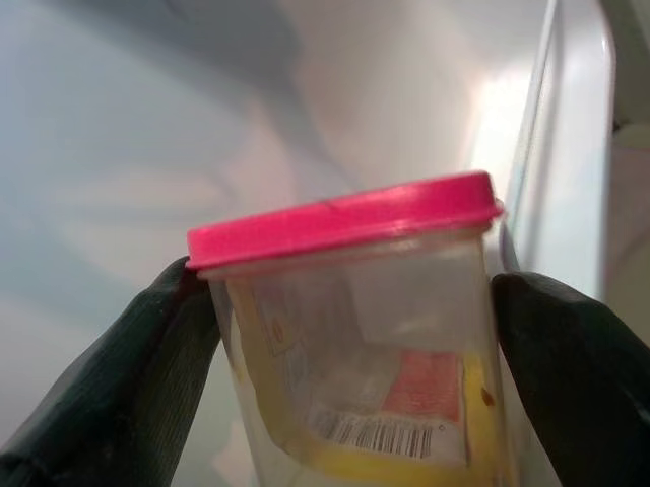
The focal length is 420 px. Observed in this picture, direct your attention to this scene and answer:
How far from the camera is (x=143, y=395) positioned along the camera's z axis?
0.061 meters

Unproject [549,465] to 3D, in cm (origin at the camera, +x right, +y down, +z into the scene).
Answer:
(4.2, 4.2, 7.9)

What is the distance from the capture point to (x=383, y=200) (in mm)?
68

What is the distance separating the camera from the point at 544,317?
0.076 m

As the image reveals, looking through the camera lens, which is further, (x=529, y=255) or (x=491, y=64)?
(x=491, y=64)

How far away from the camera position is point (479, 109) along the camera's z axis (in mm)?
199

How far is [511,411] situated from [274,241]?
60 mm

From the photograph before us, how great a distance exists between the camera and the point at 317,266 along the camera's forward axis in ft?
0.259

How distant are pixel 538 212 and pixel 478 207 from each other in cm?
9.9

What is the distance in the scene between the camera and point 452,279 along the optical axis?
7.9cm

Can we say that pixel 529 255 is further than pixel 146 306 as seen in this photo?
Yes

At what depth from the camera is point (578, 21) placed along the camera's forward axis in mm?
185

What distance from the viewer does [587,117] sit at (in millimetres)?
165

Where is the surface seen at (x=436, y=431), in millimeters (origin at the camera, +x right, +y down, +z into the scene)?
(23, 40, 87)

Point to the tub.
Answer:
[355,334]

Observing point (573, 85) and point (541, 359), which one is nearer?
point (541, 359)

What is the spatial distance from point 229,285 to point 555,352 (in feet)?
0.202

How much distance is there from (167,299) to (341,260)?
0.032 metres
